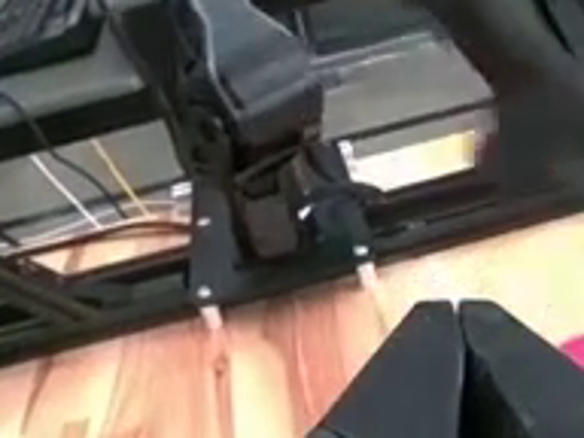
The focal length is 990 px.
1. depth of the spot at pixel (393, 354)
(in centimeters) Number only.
9.0
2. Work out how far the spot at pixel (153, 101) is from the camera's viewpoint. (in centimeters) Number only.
100.7
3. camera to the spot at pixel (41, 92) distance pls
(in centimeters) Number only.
102.1
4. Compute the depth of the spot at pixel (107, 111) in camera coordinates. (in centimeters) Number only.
100.3
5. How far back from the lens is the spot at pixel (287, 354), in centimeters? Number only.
61.5
